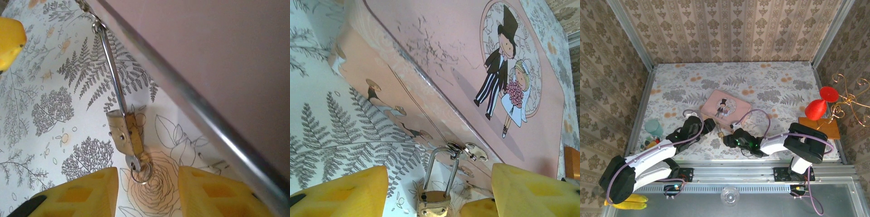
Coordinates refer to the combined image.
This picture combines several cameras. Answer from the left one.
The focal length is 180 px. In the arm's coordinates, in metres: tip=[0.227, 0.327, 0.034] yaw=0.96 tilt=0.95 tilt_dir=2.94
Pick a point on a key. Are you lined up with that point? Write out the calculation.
Key: pixel (134, 161)
Spot straight below the gripper: (164, 176)
Gap right in the image ~ -0.017 m
Gap up in the image ~ 0.009 m
Image right, in the arm's axes = (cos(yaw), sin(yaw)) = (cos(0.96), sin(0.96)) = (0.574, 0.819)
Image up, in the arm's axes = (-sin(yaw), cos(yaw)) = (-0.819, 0.574)
Move = gap right * image right + gap up * image up = -0.017 * (0.574, 0.819) + 0.009 * (-0.819, 0.574) = (-0.017, -0.009) m
New position = tip + move = (0.227, 0.327) + (-0.017, -0.009) = (0.210, 0.318) m
Distance to move = sqrt((-0.017)**2 + (-0.009)**2) = 0.019 m
Lined up (within 0.02 m)? 0.019 < 0.02, so yes
